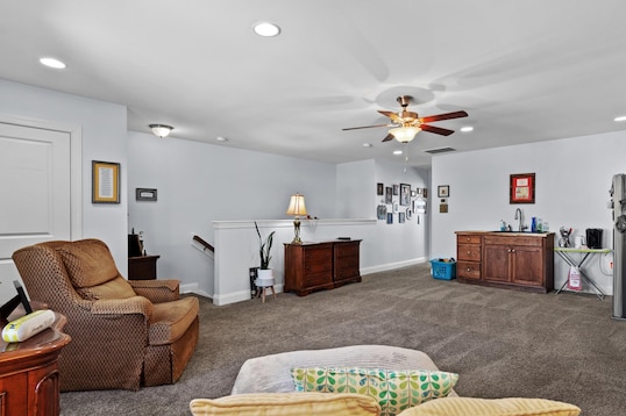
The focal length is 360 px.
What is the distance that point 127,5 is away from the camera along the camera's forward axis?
87.4 inches

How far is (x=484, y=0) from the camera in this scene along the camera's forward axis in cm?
205

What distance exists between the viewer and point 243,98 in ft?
12.7

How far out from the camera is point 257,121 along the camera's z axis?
189 inches

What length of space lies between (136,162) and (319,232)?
3068 mm

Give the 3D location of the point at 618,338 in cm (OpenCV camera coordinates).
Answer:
(297, 127, 328)

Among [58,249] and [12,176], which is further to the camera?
[12,176]

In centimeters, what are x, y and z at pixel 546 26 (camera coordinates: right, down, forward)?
(153, -119, 230)

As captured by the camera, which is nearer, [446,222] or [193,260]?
[193,260]

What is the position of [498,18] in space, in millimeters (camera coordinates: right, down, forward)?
(1164, -1188, 2217)

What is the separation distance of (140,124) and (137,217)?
1.37 metres

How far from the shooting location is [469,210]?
22.2 feet

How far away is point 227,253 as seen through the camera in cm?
513

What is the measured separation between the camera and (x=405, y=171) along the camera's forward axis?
836 cm

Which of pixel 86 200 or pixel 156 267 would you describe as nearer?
pixel 86 200

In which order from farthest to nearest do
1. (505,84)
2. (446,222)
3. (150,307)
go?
(446,222), (505,84), (150,307)

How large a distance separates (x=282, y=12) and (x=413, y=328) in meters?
3.18

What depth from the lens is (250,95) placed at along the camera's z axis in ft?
12.5

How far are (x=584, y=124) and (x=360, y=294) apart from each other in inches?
155

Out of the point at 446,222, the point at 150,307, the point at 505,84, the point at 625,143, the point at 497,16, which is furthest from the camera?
the point at 446,222

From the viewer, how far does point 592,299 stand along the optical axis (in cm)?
483

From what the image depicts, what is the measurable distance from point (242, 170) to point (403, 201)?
3.87 meters

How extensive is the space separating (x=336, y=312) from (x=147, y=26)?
137 inches
